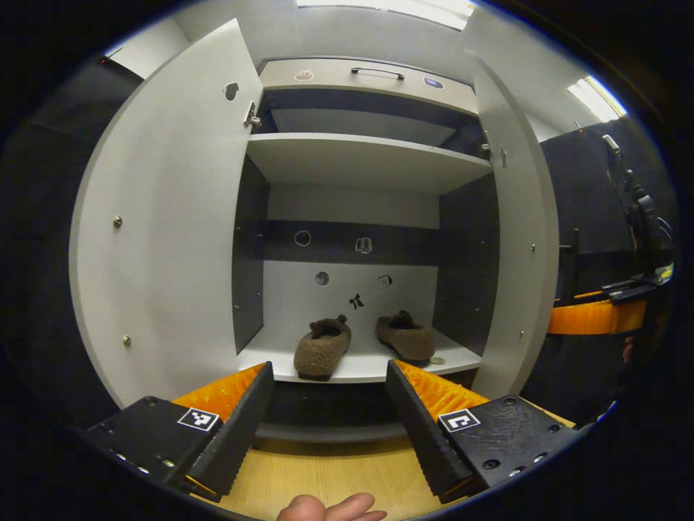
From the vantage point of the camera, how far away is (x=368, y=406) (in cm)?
44.8

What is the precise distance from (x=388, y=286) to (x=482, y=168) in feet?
1.333

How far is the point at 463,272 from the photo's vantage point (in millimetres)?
496

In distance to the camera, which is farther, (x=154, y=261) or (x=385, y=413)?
(x=385, y=413)

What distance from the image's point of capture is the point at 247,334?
1.385 feet

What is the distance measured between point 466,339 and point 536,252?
0.269m

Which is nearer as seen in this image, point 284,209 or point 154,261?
point 154,261

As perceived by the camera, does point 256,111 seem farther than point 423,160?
No

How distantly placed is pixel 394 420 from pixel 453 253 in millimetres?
478

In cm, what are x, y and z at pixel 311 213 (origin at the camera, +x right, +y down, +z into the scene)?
(-8.8, -13.6, 56.8)

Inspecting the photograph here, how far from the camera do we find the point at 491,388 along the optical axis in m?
0.306

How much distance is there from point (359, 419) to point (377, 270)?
0.418 meters

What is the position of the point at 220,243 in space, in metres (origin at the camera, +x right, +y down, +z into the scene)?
(-0.168, -0.026, 0.273)

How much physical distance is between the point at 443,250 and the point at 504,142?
36.7cm

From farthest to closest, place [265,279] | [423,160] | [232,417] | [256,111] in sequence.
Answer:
[265,279], [423,160], [256,111], [232,417]

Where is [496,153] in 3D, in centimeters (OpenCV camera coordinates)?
(31.3, -25.4, 35.7)

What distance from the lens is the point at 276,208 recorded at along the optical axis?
553 mm

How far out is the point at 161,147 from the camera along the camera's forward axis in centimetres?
12.1

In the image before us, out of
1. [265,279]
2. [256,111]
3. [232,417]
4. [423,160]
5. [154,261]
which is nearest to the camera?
[232,417]

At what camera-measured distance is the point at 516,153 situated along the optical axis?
29.9cm

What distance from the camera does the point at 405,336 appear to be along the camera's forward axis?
1.237ft

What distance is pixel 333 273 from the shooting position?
0.574 m

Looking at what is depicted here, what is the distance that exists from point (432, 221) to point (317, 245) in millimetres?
337
